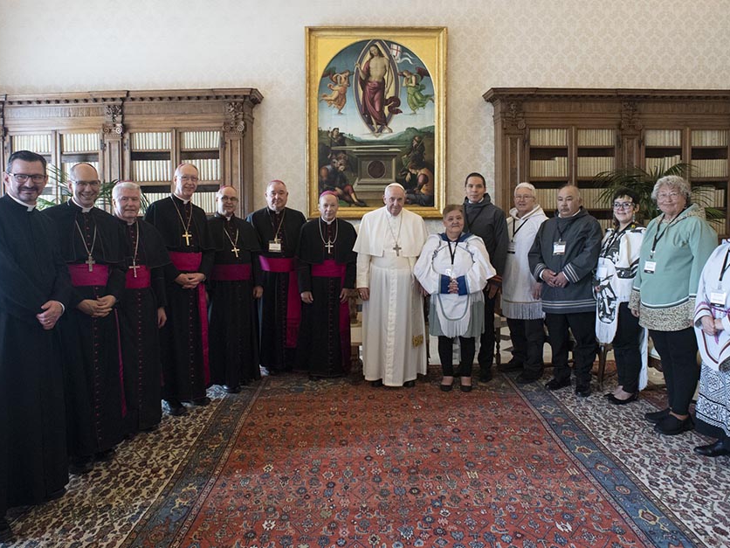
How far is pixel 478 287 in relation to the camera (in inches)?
169

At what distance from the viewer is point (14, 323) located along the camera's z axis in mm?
2463

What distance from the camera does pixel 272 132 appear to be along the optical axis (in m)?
7.07

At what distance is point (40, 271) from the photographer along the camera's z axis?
2587 millimetres

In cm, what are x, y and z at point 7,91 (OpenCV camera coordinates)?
(-498, -255, 709)

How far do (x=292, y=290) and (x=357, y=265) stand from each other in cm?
76

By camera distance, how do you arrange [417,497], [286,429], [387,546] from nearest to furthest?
[387,546] < [417,497] < [286,429]

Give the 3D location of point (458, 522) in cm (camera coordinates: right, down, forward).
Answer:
(46, 122, 246)

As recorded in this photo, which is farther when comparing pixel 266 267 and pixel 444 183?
pixel 444 183

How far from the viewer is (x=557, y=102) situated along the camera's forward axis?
22.2 feet

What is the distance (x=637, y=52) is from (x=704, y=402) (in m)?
5.78

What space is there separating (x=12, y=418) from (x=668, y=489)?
135 inches

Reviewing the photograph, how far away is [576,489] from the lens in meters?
2.75

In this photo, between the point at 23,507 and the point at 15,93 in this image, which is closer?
the point at 23,507

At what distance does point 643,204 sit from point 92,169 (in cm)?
609

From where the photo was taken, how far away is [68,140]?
6886mm

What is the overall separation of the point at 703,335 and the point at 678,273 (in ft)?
1.66

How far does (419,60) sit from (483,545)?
20.6ft

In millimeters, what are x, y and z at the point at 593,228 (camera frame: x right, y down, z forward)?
(1926, -383, 4208)

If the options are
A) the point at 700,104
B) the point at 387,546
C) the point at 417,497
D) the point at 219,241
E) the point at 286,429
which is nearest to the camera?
the point at 387,546

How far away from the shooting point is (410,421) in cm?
375

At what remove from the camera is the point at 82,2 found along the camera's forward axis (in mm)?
7028

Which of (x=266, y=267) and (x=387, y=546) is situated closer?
(x=387, y=546)
